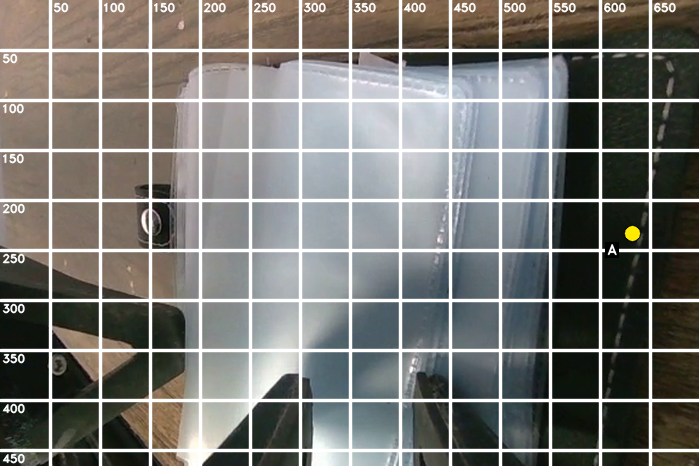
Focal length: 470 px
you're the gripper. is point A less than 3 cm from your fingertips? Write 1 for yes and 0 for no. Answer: 0
